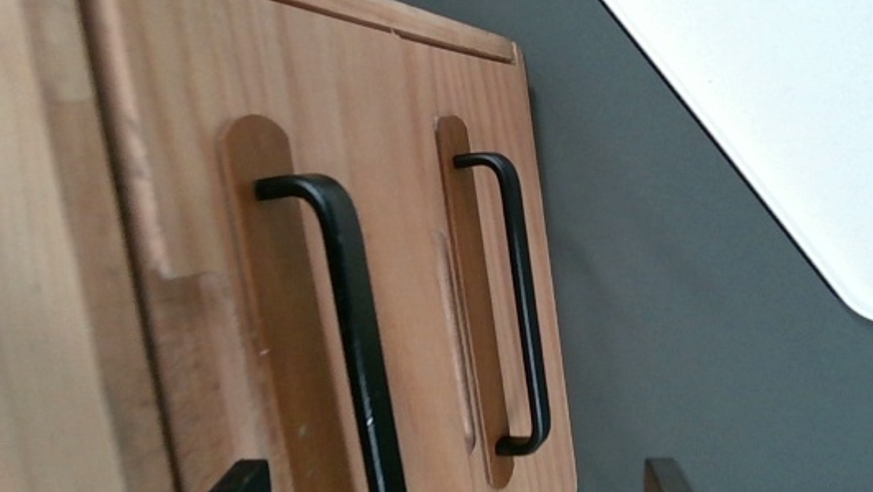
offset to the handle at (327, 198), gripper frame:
1.7 inches left, 2.5 inches up, 2.1 inches forward.
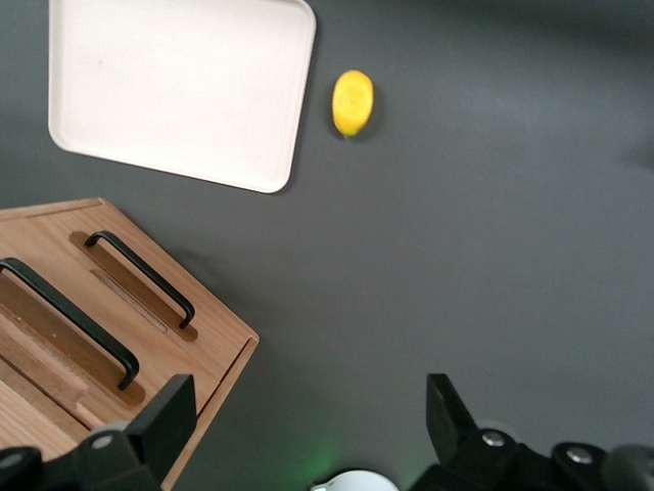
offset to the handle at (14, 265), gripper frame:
11.3 inches left, 0.3 inches up, 8.2 inches forward.
